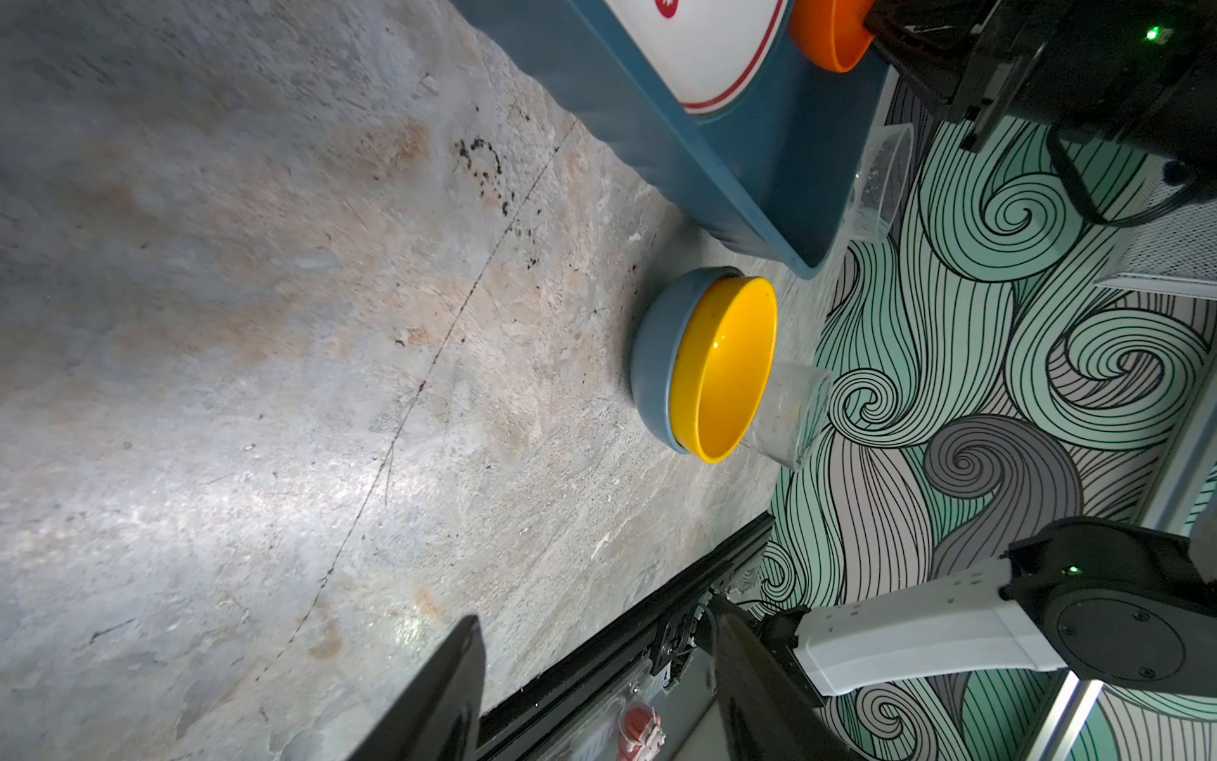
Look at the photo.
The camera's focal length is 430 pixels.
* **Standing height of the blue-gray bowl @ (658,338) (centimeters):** 3.8
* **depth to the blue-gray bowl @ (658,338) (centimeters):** 24.8
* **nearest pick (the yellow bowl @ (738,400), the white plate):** white plate
